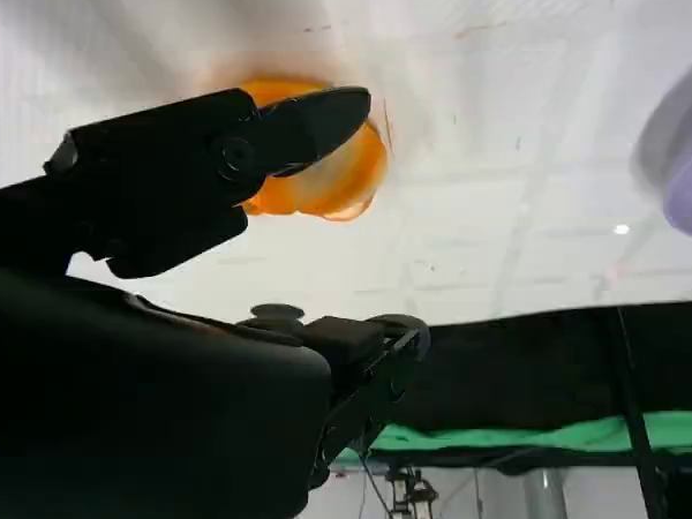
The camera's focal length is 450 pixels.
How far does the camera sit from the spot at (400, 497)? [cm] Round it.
123
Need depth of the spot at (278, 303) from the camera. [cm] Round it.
45
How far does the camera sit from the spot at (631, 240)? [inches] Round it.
13
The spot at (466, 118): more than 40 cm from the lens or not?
no
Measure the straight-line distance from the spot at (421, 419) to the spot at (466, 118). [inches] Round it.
26
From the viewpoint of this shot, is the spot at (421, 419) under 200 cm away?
yes
